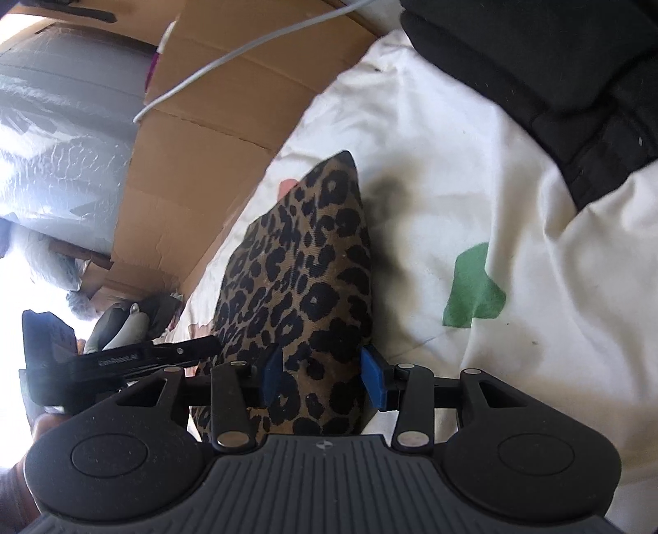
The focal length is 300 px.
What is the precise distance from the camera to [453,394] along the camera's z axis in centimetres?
8.2

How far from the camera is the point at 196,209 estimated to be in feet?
1.721

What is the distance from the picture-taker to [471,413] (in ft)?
0.216

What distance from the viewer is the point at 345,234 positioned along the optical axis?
0.552ft

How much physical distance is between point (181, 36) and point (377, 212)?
0.967 feet

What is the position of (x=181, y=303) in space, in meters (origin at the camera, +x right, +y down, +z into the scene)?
(-0.372, 0.061, 0.719)

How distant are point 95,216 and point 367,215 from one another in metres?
0.664

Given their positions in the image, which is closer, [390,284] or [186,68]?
[390,284]

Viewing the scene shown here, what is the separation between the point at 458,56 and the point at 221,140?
0.348 m

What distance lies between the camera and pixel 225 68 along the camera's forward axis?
282 mm

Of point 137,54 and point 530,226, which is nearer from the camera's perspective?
point 530,226

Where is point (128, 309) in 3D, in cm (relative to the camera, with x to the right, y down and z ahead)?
(-60.1, 9.2, 78.7)

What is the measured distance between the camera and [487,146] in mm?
127

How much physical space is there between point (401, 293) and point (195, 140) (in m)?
0.378

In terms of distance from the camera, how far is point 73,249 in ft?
2.050

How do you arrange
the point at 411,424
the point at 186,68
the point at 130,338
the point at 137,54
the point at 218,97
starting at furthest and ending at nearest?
1. the point at 130,338
2. the point at 137,54
3. the point at 218,97
4. the point at 186,68
5. the point at 411,424

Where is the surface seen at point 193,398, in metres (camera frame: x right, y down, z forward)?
(-0.041, 0.037, 0.083)

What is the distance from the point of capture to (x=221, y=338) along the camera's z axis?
272mm

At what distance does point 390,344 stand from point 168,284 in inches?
31.14

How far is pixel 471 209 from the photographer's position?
137 mm

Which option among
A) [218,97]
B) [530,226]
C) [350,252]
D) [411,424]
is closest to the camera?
[411,424]

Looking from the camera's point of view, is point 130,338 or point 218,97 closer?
point 218,97

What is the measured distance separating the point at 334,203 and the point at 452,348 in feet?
0.329
